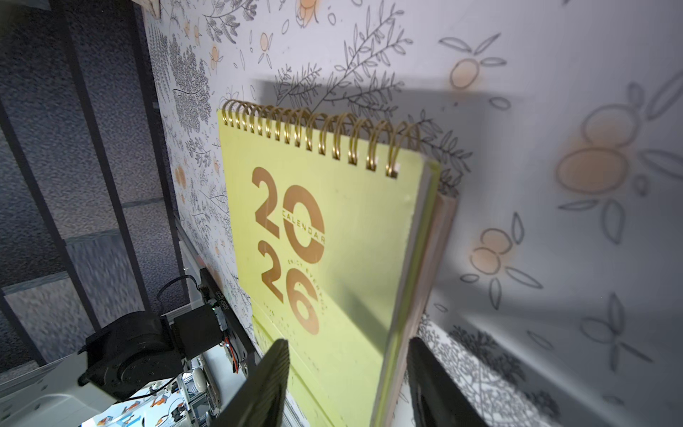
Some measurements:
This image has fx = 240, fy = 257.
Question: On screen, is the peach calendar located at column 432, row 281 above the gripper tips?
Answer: yes

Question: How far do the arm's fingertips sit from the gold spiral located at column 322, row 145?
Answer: 3.0 inches

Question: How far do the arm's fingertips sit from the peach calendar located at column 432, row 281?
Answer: 1.8 inches

